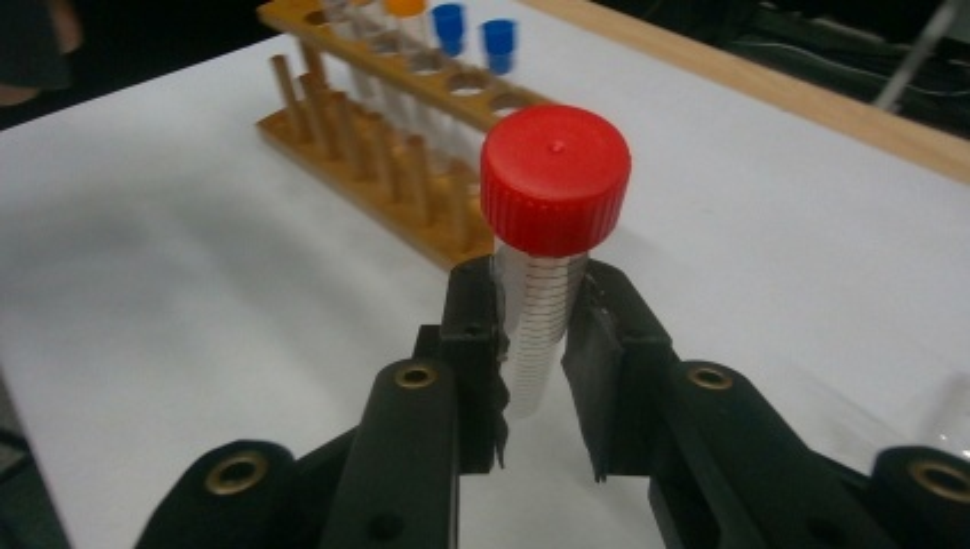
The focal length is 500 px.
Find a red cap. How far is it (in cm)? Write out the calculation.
Pixel: (554, 152)
Edges: (555, 106), (555, 255)
Span in pixels = 255 − 106 = 149 px
Actual span ≈ 1.8 cm
Distance = focal length × actual span ÷ span in pixels = 500 × 1.8 ÷ 149 = 6.0 cm
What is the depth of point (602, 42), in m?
0.462
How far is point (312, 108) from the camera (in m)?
0.300
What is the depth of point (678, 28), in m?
1.456
